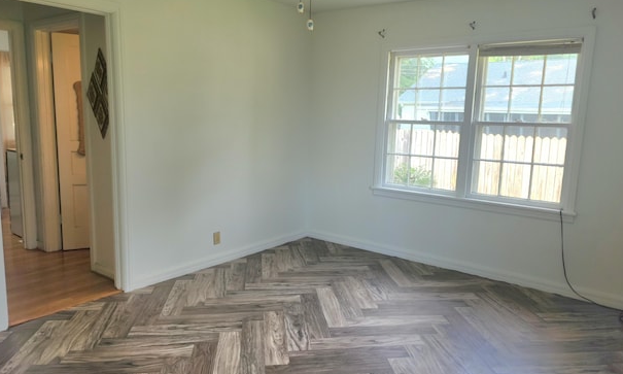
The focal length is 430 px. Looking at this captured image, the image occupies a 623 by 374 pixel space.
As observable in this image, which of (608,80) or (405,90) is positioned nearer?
(608,80)

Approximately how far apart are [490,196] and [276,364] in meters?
2.52

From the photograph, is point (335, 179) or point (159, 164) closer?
point (159, 164)

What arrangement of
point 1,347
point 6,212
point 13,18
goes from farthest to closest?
point 6,212, point 13,18, point 1,347

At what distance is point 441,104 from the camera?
4156 mm

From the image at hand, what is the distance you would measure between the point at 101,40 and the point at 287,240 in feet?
8.98

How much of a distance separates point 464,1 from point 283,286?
9.84 ft

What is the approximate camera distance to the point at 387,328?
10.0 ft

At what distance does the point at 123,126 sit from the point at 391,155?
2.61m

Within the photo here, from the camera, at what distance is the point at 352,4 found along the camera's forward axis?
437 centimetres

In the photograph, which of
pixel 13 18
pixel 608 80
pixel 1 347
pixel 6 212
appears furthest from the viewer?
pixel 6 212

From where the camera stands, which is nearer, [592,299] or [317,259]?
[592,299]

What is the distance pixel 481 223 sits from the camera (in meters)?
3.99

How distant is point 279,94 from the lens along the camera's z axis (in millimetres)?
4609

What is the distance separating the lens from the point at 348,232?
4.91m

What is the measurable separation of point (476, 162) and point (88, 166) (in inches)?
137

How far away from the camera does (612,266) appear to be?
341cm

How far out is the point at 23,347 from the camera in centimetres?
266

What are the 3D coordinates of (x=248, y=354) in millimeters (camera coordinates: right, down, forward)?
(-387, 1034, 2673)

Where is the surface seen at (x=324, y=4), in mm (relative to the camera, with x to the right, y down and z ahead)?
(137, -1863, 4397)

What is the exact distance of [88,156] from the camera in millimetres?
3734

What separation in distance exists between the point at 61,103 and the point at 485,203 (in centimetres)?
420

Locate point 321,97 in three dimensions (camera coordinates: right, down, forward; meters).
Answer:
(0.12, -1.02, 4.89)
